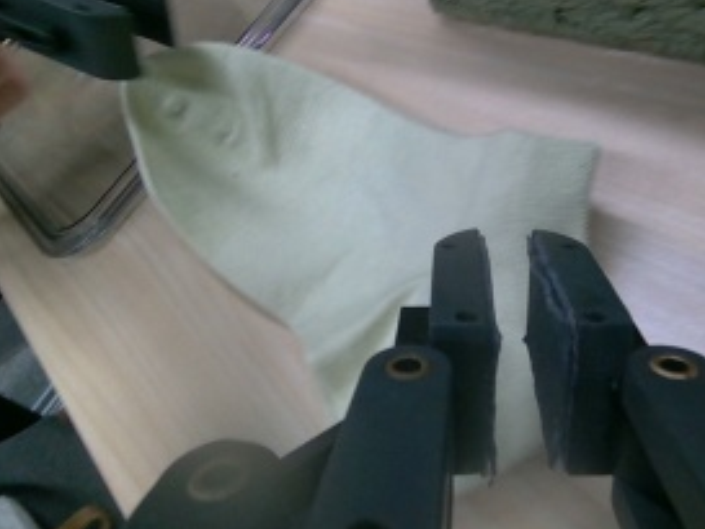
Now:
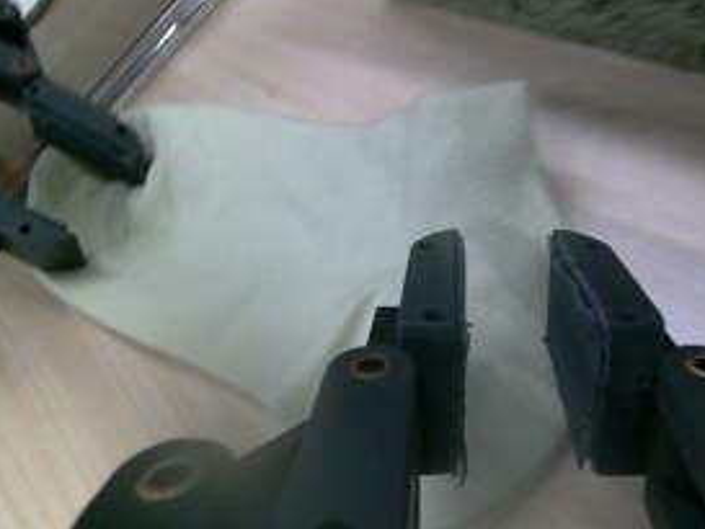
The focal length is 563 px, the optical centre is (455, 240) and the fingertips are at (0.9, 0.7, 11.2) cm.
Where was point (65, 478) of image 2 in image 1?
[159, 422]
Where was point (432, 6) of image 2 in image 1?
[482, 23]
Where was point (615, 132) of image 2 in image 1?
[652, 121]
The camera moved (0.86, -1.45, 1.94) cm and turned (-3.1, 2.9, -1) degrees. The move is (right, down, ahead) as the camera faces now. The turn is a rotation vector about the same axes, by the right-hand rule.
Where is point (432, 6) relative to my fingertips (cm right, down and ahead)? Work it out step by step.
In image 1: (482, 23)
Lens distortion: small
Without the rotation = (482, 23) rotated by (3.1, -2.9, 1) degrees = (458, -12)
Disparity in x = 458 - 432 = 26 px
Pixels from centre = 458 - 455 = 3 px
Depth = (focal length * move right - pixels from centre * move ahead) / disparity = (563 * 0.86 - 3 * 1.94) / 26 = (484.18 - 5.82) / 26 = 478.36 / 26 = 18.4 cm
Right of the camera = (x - centre x) * depth / focal length = (432 - 455) * 18.4 / 563 = -0.8 cm
Down from the camera = (y - centre y) * depth / focal length = (6 - 240) * 18.4 / 563 = -7.6 cm
Offset = (right, down, depth) - fingertips = (-0.8, -7.6, 18.4) - (0.9, 0.7, 11.2) = (-1.7, -8.3, 7.2) cm
Between the fingers? no
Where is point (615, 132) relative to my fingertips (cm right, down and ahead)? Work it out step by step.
In image 1: (652, 121)
Lens distortion: small
Without the rotation = (652, 121) rotated by (3.1, -2.9, 1) degrees = (625, 94)
Disparity in y = 94 - 132 = -38 px
Pixels from centre = 94 - 240 = -146 px
Depth = (focal length * move down - pixels from centre * move ahead) / disparity = (563 * (-1.45) - (-146) * 1.94) / (-38) = (-816.35 - (-283.24)) / (-38) = -533.11 / (-38) = 14.0 cm
Right of the camera = (x - centre x) * depth / focal length = (615 - 455) * 14.0 / 563 = 4.0 cm
Down from the camera = (y - centre y) * depth / focal length = (132 - 240) * 14.0 / 563 = -2.7 cm
Offset = (right, down, depth) - fingertips = (4.0, -2.7, 14.0) - (0.9, 0.7, 11.2) = (3.1, -3.4, 2.8) cm
Between the fingers? no
